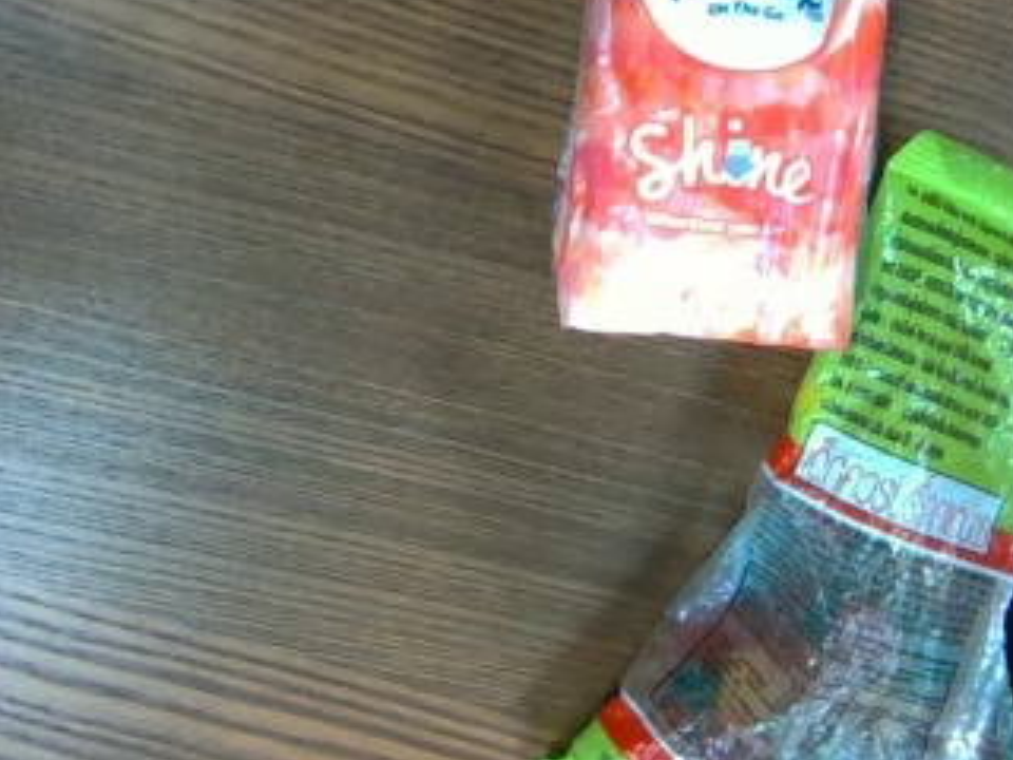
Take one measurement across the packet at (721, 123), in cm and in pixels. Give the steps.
Real size ≈ 5.1 cm
Opposite edges: (575, 109), (871, 138)
Apparent size = √((871 − 575)² + (138 − 109)²) = 297 px
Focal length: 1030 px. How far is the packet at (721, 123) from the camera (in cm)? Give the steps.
Distance from the camera = focal length × real size ÷ apparent size = 1030 × 5.1 ÷ 297 = 17.7 cm
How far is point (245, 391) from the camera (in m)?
0.218
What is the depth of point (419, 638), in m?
0.233
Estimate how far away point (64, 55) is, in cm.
20.1
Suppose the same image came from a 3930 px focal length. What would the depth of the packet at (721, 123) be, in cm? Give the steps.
Distance from the camera = focal length × real size ÷ apparent size = 3930 × 5.1 ÷ 297 = 67.5 cm
